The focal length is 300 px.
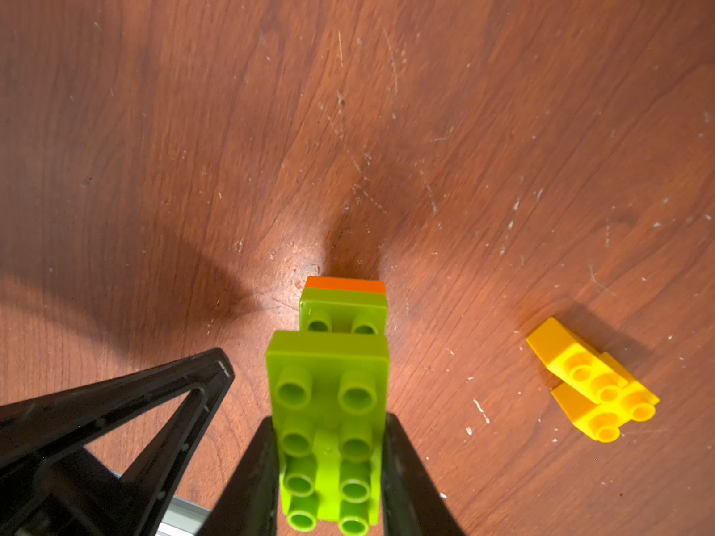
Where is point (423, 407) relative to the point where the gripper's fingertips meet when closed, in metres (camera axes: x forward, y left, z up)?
(0.076, -0.043, -0.023)

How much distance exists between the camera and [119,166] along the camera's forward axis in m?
0.126

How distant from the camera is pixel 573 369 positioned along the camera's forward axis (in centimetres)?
13.1

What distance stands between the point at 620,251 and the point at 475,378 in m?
0.083

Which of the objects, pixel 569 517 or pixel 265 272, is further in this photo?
pixel 569 517

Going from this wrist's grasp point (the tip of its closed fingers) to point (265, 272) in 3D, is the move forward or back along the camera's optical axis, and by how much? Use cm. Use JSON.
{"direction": "forward", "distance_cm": 4.7}

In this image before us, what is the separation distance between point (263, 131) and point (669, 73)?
0.147 m

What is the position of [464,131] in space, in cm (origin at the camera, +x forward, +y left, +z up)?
(11.9, -4.1, 4.9)

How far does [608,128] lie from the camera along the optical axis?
0.119 meters

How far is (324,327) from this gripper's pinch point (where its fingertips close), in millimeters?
32

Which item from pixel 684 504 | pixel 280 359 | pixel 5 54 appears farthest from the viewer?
pixel 684 504

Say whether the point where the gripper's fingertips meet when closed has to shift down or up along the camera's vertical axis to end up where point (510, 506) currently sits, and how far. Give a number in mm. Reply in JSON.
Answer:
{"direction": "down", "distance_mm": 93}

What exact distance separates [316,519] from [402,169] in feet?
0.379

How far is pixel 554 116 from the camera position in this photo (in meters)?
0.117

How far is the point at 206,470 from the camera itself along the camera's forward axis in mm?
200

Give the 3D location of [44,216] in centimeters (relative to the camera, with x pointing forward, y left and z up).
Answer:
(13.5, 15.3, 2.3)

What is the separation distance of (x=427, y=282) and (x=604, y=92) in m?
0.091

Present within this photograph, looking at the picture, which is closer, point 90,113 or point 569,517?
point 90,113

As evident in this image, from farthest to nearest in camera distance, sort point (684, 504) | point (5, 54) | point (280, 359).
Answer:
point (684, 504), point (5, 54), point (280, 359)

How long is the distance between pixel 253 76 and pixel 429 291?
0.113 meters

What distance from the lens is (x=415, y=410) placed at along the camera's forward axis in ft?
0.568

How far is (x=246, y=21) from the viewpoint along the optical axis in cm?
10.6

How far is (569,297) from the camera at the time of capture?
14.5cm

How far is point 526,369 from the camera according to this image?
0.527 feet

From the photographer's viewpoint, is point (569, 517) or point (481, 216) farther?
point (569, 517)

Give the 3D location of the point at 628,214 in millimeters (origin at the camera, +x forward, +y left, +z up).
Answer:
(130, -109, 20)

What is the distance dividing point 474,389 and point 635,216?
0.331 ft
